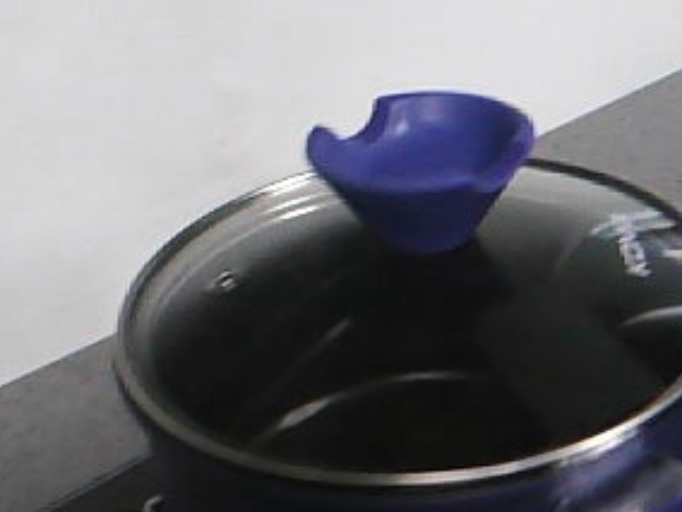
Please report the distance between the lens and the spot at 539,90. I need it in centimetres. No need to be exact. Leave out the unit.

75

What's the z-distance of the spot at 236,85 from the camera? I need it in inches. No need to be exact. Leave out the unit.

24

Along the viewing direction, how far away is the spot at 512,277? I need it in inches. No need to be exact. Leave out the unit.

13

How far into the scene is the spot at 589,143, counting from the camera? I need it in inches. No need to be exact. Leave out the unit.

30

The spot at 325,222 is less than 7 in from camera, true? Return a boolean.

false

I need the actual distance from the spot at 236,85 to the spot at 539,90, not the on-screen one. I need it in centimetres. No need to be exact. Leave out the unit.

23

